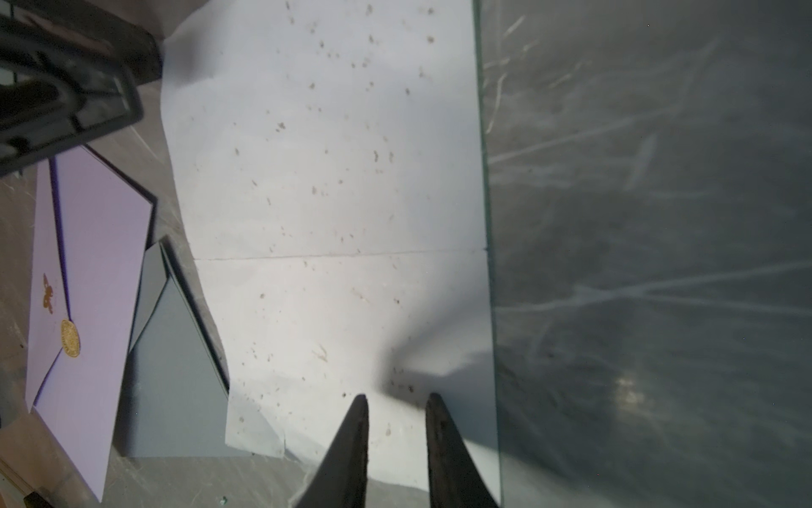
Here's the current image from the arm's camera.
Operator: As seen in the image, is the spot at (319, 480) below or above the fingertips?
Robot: The spot at (319, 480) appears below the fingertips in the image.
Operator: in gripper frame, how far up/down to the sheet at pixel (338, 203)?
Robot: Move 5.7 centimeters up.
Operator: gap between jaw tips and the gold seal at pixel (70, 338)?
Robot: The gap is 23.0 centimeters.
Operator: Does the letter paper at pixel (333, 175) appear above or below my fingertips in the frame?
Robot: In the frame, the letter paper at pixel (333, 175) is above the fingertips.
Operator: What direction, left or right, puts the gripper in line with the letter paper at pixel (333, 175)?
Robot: Hmm, left.
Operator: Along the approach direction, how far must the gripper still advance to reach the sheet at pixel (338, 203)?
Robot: About 3.0 centimeters, forward only.
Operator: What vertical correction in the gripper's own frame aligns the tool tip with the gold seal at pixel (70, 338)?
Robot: You'd move 4.3 centimeters down.
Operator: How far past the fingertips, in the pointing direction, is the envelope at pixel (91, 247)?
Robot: 8.2 centimeters from the fingertips.
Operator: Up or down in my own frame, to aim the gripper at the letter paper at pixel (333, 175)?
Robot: The gripper should go up.
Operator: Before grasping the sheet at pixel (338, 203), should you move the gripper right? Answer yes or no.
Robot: no
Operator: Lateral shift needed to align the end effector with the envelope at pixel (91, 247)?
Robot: Probably 17.7 centimeters left.
